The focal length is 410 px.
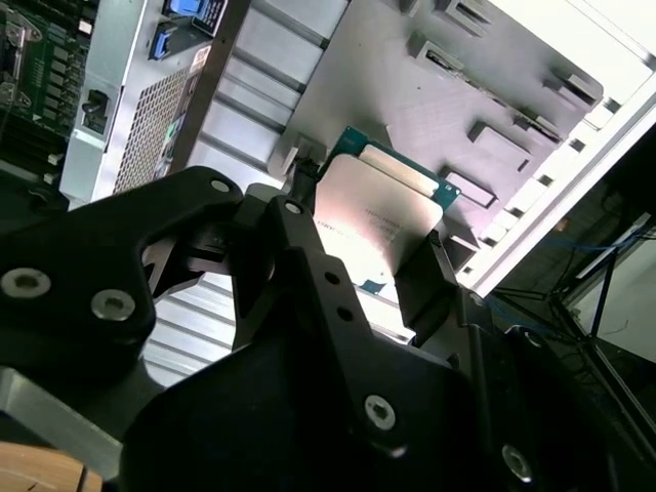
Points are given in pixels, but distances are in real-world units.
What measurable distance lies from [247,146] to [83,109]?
18.9cm

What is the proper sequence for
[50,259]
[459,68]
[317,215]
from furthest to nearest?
[459,68], [317,215], [50,259]

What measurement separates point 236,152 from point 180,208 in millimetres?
292

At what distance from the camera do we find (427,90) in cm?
33.3

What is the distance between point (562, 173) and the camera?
37.9 centimetres

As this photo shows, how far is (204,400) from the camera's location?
0.198 feet

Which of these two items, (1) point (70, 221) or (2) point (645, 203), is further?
(2) point (645, 203)

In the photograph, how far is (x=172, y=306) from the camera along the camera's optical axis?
1.545 ft

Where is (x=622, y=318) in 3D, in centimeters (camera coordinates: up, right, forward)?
(-25.7, 102.2, 138.5)

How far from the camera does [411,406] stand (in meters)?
0.07

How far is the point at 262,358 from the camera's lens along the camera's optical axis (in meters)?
0.07

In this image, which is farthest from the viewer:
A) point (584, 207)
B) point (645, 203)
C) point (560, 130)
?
point (584, 207)

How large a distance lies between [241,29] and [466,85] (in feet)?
0.61

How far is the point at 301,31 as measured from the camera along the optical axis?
0.32 meters

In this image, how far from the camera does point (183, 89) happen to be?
0.29m

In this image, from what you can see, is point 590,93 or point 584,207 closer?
point 590,93

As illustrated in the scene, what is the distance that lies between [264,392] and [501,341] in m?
0.07

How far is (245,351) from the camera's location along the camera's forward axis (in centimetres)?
7.2

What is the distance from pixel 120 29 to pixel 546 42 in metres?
0.30

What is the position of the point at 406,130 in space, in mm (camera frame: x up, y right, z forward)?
(98, 69, 352)

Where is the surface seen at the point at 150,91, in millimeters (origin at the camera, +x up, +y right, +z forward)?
(82, -96, 218)

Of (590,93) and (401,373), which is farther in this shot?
(590,93)

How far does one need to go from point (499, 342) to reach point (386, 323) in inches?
15.30
